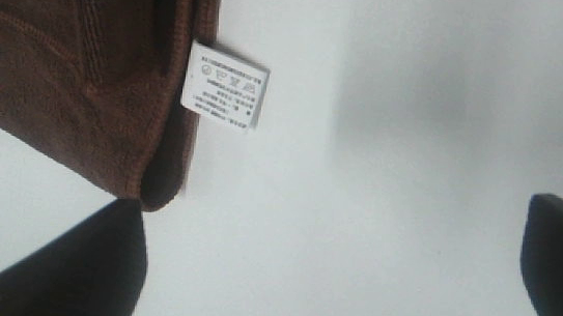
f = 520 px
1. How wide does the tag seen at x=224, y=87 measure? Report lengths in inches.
Maybe 1.2 inches.
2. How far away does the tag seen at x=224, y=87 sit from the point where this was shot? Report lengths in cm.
Close to 18.7 centimetres.
